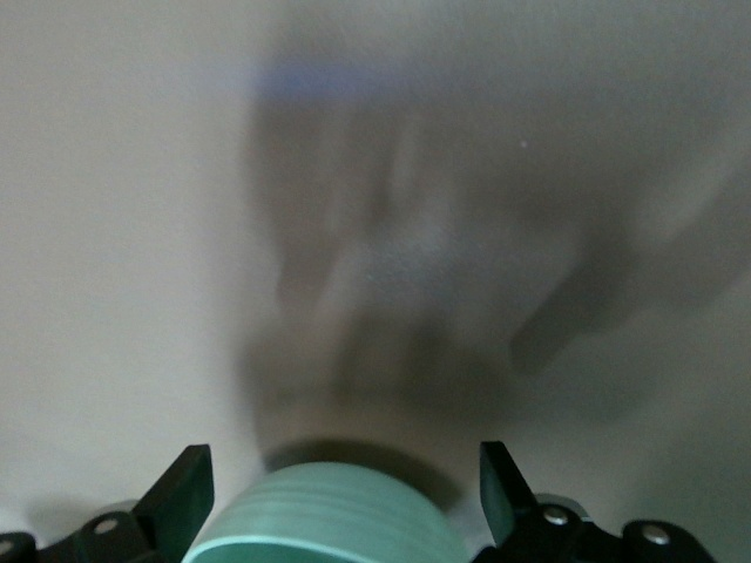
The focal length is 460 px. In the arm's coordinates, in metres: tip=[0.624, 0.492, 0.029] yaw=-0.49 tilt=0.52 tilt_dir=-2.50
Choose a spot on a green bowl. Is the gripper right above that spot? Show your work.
Green bowl: at (311, 513)
Where the gripper would land: (368, 389)
Error right in the image ~ -0.011 m
Error up in the image ~ -0.023 m
Image right, in the arm's axes = (cos(yaw), sin(yaw)) = (cos(-0.49), sin(-0.49)) = (0.882, -0.471)
Image up, in the arm's axes = (-sin(yaw), cos(yaw)) = (0.471, 0.882)
Move = error right * image right + error up * image up = -0.011 * (0.882, -0.471) + (-0.023) * (0.471, 0.882) = (-0.021, -0.015) m
New position = tip + move = (0.624, 0.492) + (-0.021, -0.015) = (0.603, 0.477) m
Distance to move = sqrt((-0.021)**2 + (-0.015)**2) = 0.026 m
Lined up (within 0.02 m)? 0.026 >= 0.02, so no
